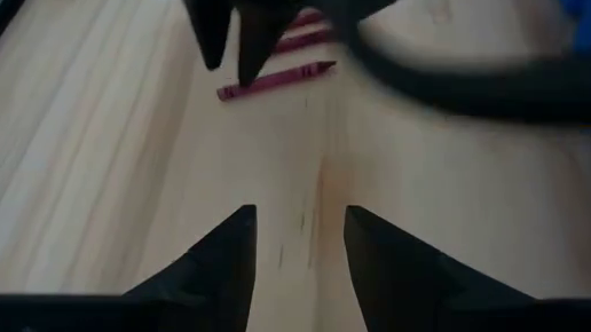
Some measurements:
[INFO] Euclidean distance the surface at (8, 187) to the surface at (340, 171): 10 inches.
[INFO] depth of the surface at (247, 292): 3 inches.
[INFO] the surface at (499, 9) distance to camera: 11 inches.
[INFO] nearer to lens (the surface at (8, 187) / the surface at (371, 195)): The surface at (371, 195).
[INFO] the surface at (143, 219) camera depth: 10 inches.
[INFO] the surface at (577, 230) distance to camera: 8 inches.
